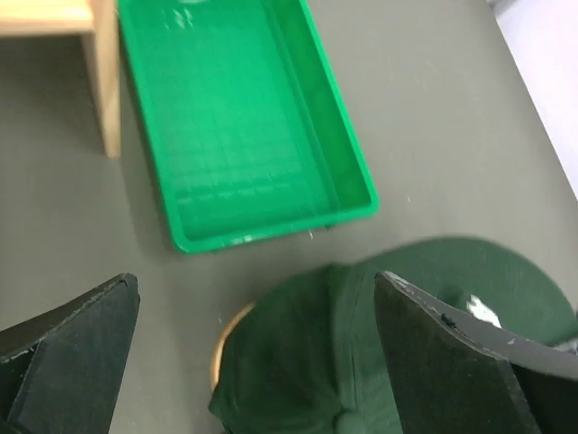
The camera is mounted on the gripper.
[request] how far left-right is the fabric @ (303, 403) relative to the hand
Report lengths in centimeters. No need to be exact. Use signs: + is right.
[reply] 3
